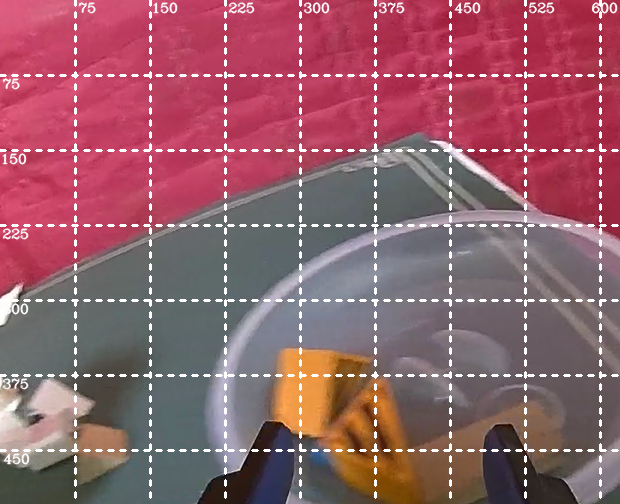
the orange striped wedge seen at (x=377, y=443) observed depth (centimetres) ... 16.7
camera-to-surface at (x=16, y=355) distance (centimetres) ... 45.6
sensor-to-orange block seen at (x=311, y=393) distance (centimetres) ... 22.2
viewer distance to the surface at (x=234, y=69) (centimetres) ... 58.1
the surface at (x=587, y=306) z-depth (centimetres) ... 23.0
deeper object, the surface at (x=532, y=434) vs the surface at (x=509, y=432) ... surface at (x=532, y=434)
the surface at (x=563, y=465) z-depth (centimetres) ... 15.4
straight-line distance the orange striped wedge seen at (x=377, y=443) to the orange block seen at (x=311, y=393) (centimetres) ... 6.0
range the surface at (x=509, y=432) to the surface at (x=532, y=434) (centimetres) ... 8.1
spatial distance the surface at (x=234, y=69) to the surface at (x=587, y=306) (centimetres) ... 50.7
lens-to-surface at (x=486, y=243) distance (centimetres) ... 28.9
